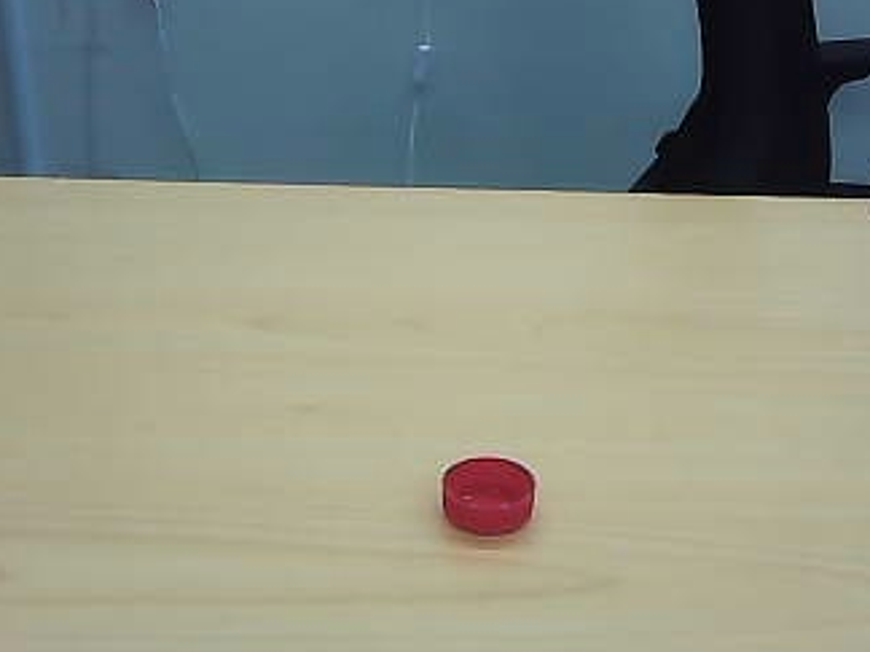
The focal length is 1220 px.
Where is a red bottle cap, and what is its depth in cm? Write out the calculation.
Pixel: (490, 489)
Edge pixels: (444, 496), (533, 496)
Span in pixels = 533 − 444 = 89 px
True span ≈ 3.0 cm
Distance from the camera = focal length × true span ÷ span in pixels = 1220 × 3.0 ÷ 89 = 41.1 cm
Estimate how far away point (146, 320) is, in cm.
55.7
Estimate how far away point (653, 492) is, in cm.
44.3
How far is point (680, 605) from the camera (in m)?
0.385
